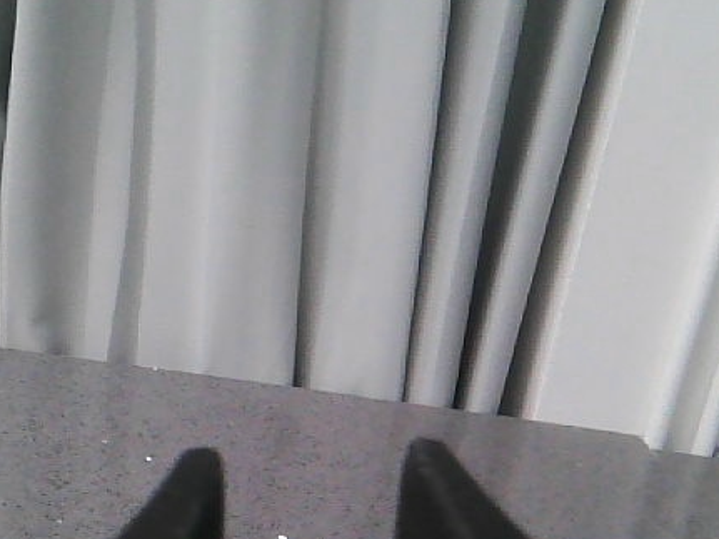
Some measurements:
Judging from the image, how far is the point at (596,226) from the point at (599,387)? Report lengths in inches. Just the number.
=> 6.5
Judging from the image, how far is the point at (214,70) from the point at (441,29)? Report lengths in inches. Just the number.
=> 8.0
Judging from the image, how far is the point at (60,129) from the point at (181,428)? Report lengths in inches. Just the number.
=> 11.6
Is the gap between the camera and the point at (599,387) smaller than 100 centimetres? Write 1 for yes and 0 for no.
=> 1
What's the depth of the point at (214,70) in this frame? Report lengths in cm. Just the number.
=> 73.1
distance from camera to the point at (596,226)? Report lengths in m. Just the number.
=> 0.767
